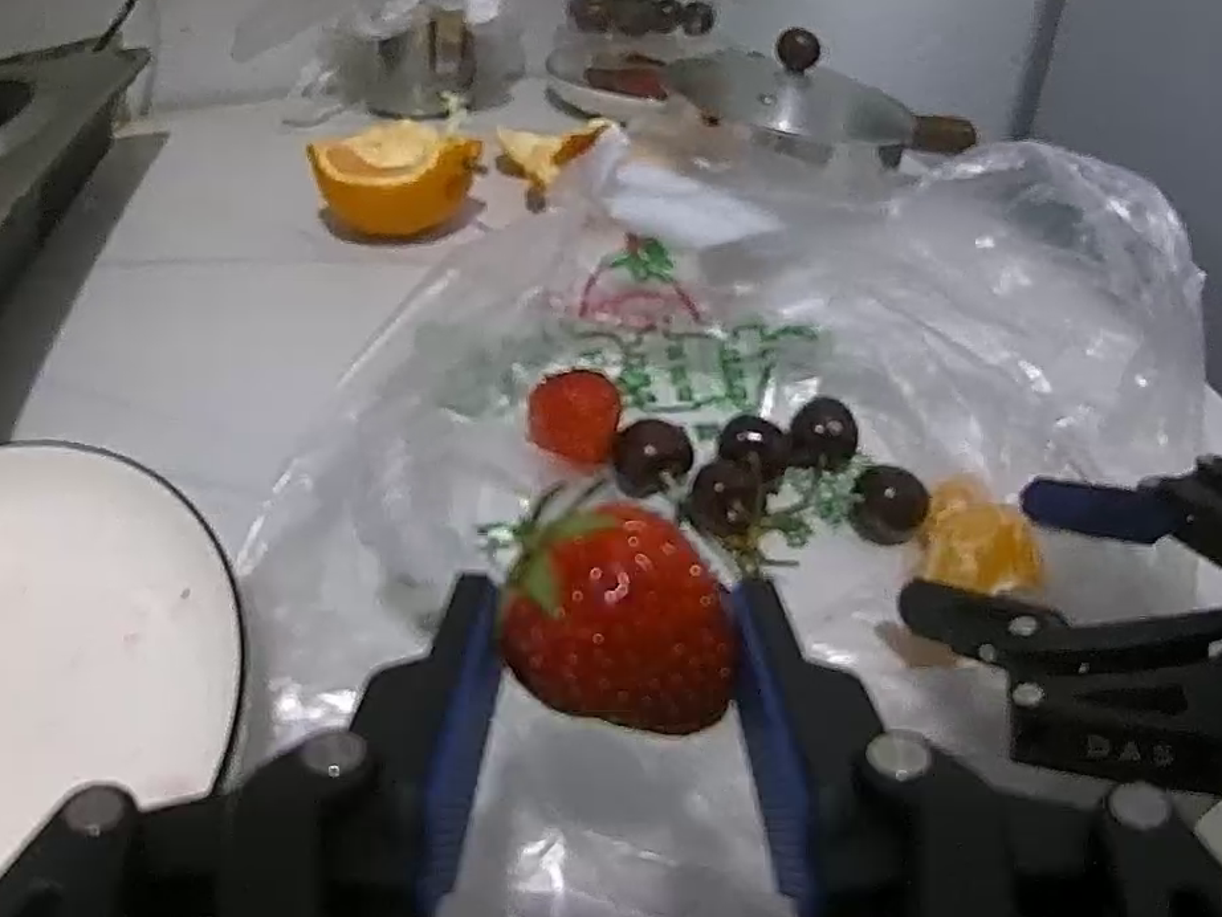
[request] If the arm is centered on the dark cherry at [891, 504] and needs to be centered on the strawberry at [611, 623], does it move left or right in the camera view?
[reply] Left
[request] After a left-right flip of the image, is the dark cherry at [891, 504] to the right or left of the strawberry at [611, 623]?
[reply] Left
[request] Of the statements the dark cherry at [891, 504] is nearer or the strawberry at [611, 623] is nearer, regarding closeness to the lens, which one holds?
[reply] The strawberry is nearer
